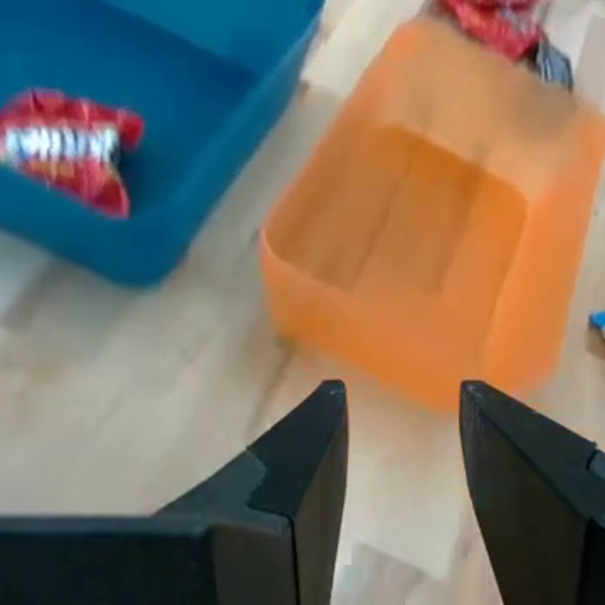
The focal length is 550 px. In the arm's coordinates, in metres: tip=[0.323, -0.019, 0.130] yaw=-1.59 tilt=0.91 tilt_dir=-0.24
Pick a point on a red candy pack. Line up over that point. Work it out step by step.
Red candy pack: at (54, 135)
Spot straight below the gripper: (290, 514)
Error right in the picture: about -0.127 m
Error up in the picture: about 0.161 m
Picture right, in the arm's axes = (cos(yaw), sin(yaw)) = (cos(-1.59), sin(-1.59)) = (-0.019, -1.000)
Picture up, in the arm's axes = (-sin(yaw), cos(yaw)) = (1.000, -0.019)
Move = error right * picture right + error up * picture up = -0.127 * (-0.019, -1.000) + 0.161 * (1.000, -0.019) = (0.163, 0.124) m
New position = tip + move = (0.323, -0.019) + (0.163, 0.124) = (0.486, 0.105) m
Distance to move = sqrt(0.163^2 + 0.124^2) = 0.205 m
Lined up before the move (within 0.02 m)? 0.205 >= 0.02, so no
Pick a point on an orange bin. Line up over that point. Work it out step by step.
Orange bin: at (424, 232)
Spot straight below the gripper: (290, 514)
Error right in the picture: about 0.066 m
Error up in the picture: about 0.154 m
Picture right, in the arm's axes = (cos(yaw), sin(yaw)) = (cos(-1.59), sin(-1.59)) = (-0.019, -1.000)
Picture up, in the arm's axes = (-sin(yaw), cos(yaw)) = (1.000, -0.019)
Move = error right * picture right + error up * picture up = 0.066 * (-0.019, -1.000) + 0.154 * (1.000, -0.019) = (0.153, -0.069) m
New position = tip + move = (0.323, -0.019) + (0.153, -0.069) = (0.476, -0.088) m
Distance to move = sqrt(0.153^2 + (-0.069)^2) = 0.168 m
Lined up before the move (within 0.02 m)? 0.168 >= 0.02, so no
